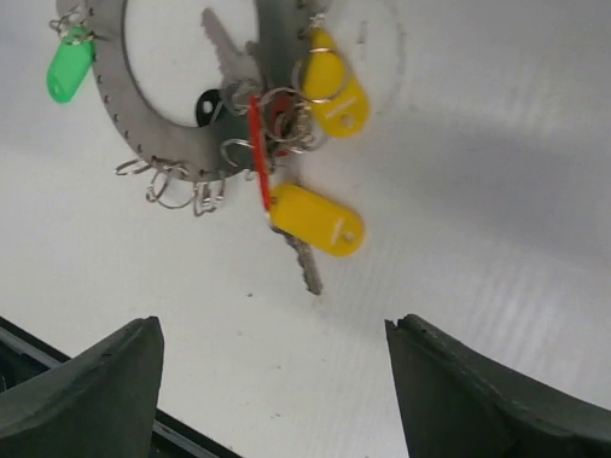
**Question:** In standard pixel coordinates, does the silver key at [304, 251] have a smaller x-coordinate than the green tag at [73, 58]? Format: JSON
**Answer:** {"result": "no"}

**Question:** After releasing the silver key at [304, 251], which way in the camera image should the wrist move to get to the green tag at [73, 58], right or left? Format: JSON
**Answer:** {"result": "left"}

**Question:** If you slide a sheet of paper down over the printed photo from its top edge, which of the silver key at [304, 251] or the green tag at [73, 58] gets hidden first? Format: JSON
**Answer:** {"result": "the green tag"}

